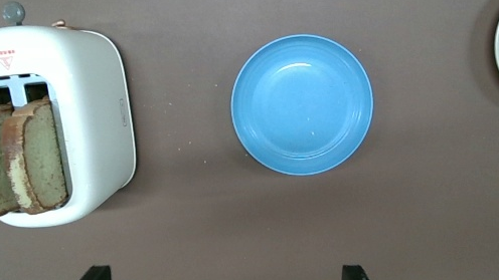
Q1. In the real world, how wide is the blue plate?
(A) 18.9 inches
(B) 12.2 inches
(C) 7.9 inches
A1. (C)

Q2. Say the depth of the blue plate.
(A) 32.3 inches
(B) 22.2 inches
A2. (B)

